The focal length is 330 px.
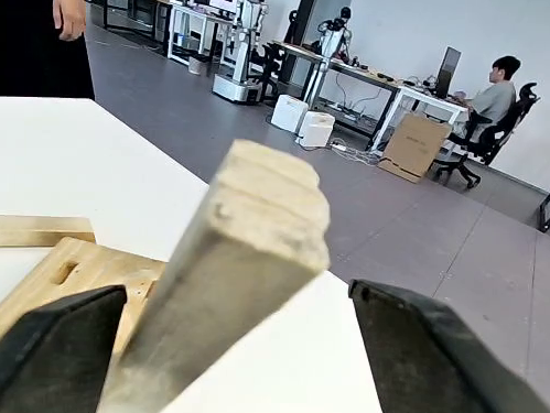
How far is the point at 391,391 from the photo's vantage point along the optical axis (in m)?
0.074

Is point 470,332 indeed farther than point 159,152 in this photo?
No

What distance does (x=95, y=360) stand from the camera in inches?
2.90

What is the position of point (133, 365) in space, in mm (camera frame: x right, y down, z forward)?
(-40, 45, 88)

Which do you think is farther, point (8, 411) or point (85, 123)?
point (85, 123)

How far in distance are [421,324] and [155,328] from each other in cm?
6.0

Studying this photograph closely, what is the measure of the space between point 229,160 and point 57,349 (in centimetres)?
6.0

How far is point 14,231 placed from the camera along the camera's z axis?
1.085 ft

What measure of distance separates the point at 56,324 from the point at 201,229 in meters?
0.034

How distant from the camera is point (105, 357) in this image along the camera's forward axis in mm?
78

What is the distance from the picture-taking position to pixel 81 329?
6.8cm

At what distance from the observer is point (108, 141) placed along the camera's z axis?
59.2cm

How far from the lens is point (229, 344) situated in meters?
0.078

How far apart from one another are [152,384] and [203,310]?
4.1cm

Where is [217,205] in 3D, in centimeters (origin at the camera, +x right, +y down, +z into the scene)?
(-1.2, 0.0, 6.7)

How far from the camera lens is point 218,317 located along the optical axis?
0.073 m

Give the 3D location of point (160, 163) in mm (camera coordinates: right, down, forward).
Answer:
(-197, -73, 575)

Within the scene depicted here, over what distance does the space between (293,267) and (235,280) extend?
0.013 meters

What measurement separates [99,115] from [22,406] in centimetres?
73.8

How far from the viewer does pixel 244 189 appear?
2.99 inches
